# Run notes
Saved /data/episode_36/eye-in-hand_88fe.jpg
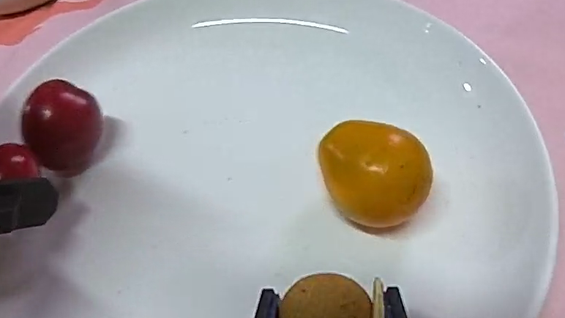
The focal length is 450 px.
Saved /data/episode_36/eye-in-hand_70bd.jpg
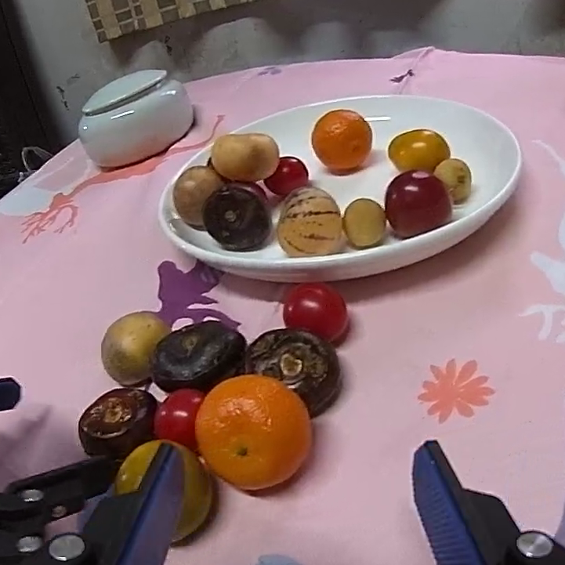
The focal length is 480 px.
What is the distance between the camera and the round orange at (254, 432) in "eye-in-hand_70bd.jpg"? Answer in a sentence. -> The round orange at (254, 432) in "eye-in-hand_70bd.jpg" lies at roughly 17.2 cm from the camera.
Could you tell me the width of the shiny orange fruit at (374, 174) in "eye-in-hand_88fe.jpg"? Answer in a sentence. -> The shiny orange fruit at (374, 174) in "eye-in-hand_88fe.jpg" is approximately 3.9 cm in width.
